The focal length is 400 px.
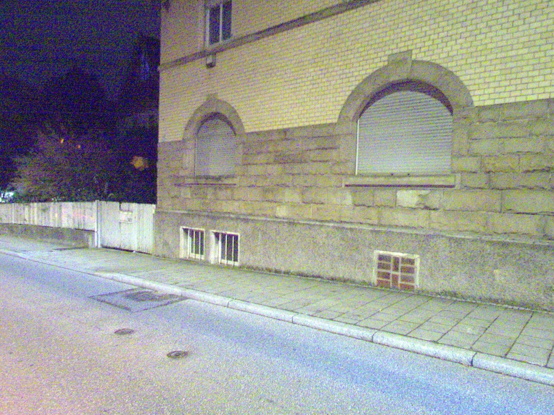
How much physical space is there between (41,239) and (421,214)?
15.6 m

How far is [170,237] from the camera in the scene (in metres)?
10.4

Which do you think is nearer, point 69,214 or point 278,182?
point 278,182

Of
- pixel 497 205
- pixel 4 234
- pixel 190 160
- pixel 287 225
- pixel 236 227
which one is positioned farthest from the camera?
pixel 4 234

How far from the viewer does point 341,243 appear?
23.1ft

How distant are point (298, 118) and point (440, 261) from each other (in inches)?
142

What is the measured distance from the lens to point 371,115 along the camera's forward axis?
698cm

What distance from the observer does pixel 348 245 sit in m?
6.92

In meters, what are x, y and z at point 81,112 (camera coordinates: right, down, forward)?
(-20.28, -9.55, 41.25)

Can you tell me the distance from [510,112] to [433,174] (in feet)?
4.31

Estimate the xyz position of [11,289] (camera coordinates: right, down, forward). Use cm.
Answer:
(-481, 144, 724)

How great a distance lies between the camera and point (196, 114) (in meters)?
9.80

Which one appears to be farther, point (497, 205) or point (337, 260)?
point (337, 260)

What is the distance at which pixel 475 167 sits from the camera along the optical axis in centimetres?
565

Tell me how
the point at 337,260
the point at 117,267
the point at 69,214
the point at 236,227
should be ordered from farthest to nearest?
the point at 69,214, the point at 117,267, the point at 236,227, the point at 337,260

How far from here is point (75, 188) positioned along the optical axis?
17487 mm

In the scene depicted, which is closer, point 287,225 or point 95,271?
point 287,225

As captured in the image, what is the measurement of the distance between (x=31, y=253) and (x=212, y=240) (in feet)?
21.9

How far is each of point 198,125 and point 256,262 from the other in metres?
3.78

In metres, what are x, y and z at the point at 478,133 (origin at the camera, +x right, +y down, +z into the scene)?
(2.83, -1.01, 5.63)

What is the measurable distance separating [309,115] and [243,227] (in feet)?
9.02

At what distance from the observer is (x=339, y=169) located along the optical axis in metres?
7.12

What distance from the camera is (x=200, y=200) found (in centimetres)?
974
